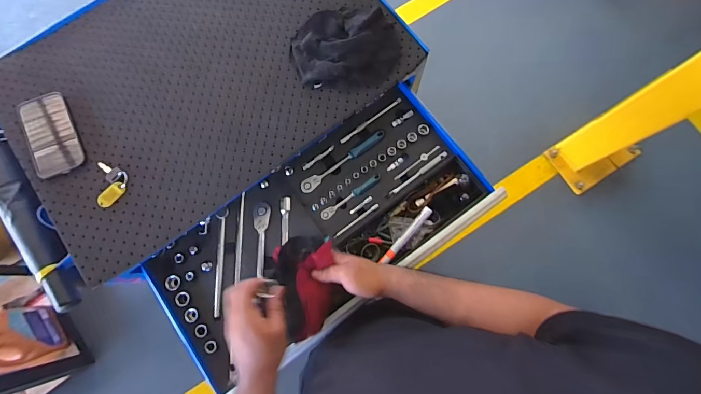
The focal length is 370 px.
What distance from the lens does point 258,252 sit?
0.68 metres

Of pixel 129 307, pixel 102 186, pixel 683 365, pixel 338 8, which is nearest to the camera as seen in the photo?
pixel 683 365

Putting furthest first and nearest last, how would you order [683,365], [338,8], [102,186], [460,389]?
[338,8] > [102,186] > [460,389] > [683,365]

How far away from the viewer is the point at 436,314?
1.728ft

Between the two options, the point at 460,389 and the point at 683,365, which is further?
the point at 460,389

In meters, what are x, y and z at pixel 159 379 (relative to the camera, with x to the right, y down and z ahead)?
(-0.836, 0.800, 1.615)

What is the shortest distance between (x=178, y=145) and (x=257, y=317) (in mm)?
326

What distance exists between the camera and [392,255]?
2.233 feet

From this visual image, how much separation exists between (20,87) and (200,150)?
0.36 m

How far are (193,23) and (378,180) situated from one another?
1.477 feet

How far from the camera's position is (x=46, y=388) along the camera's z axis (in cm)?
146.8

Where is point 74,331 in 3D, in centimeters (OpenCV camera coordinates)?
(-110.7, 53.9, 148.0)

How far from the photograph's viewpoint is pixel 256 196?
2.284ft

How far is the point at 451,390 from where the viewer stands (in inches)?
11.70

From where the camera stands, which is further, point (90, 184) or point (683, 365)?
point (90, 184)

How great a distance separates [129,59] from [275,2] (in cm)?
28.4

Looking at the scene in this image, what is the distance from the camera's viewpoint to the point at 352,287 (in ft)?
1.76

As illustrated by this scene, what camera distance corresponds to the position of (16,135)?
63.2 centimetres

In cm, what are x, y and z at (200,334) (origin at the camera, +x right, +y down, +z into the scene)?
(-26.0, 23.7, 63.9)

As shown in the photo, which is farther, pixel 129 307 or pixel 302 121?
pixel 129 307

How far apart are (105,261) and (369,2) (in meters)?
0.63

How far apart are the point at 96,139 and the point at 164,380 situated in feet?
4.54

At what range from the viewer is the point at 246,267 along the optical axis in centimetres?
67.1
